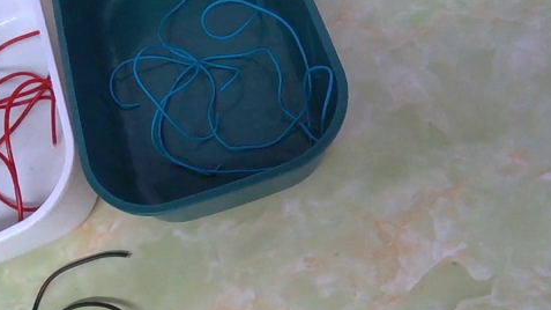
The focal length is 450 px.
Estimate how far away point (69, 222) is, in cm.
31.6
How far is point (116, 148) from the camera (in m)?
0.33
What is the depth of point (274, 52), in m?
0.34
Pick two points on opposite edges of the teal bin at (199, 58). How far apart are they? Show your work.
Physical size ≈ 16.6 cm
Endpoints: (67, 88), (326, 31)
Size in the image = √((326 - 67)² + (88 - 31)²) = 265 px
